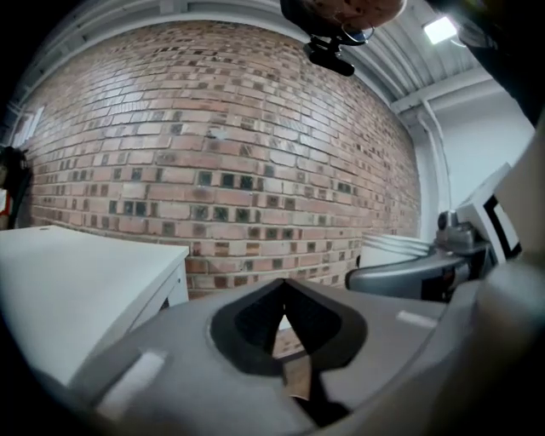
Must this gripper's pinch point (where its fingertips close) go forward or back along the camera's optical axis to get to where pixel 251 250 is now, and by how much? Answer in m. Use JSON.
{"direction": "forward", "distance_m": 0.327}

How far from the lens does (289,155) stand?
481 millimetres

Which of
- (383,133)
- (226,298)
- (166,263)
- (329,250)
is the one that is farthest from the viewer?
(383,133)

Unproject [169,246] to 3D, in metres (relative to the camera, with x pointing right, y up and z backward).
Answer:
(-0.323, -0.092, -0.317)

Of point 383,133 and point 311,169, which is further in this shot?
point 383,133

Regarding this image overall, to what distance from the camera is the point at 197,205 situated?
0.373 m

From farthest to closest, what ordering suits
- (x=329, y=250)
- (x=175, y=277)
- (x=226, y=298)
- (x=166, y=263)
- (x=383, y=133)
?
(x=383, y=133), (x=329, y=250), (x=175, y=277), (x=166, y=263), (x=226, y=298)

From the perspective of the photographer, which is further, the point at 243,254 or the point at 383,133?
the point at 383,133

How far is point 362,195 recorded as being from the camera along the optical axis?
648 mm

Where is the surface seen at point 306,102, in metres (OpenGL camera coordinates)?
(0.152, 0.572, -0.509)

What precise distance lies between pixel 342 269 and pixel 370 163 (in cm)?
68.4

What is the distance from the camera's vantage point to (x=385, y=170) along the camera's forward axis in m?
0.767

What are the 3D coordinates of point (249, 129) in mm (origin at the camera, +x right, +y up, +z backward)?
(-96, 325, -422)

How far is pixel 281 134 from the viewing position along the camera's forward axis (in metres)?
0.467

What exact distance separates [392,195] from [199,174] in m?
1.273

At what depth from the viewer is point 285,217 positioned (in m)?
0.481

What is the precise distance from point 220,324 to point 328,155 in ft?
2.204

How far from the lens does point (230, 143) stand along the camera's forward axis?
401mm

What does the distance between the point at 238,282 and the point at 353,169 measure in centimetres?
77.6

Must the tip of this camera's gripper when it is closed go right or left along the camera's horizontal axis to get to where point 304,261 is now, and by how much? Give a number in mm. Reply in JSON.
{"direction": "right", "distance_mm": 113}

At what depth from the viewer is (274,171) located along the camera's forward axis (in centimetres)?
46.1

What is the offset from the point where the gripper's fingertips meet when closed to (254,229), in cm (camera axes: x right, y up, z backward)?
(-8.3, 0.8, -33.0)

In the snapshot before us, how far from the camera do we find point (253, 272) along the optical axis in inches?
17.29

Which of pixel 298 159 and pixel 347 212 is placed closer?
pixel 298 159

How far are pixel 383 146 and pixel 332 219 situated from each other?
34.03 inches

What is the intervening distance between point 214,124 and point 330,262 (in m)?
0.761

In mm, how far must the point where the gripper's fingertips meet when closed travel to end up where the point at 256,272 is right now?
374
